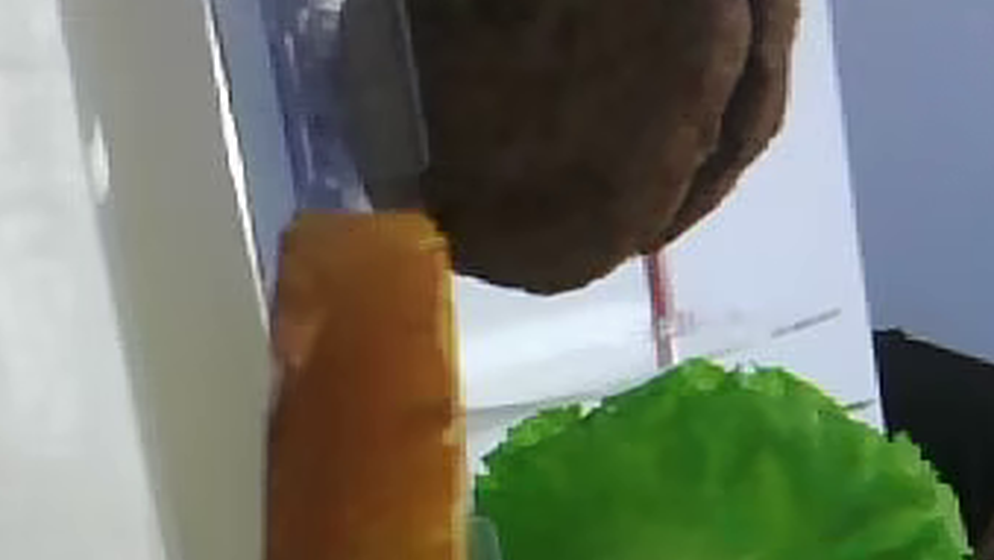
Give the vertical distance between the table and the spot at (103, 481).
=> 0mm
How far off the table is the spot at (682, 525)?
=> 62mm
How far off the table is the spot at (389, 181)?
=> 20mm
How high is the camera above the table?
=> 191mm
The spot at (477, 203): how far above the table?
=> 38mm
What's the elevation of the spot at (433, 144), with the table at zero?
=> 30mm
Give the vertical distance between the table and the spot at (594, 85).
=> 68mm
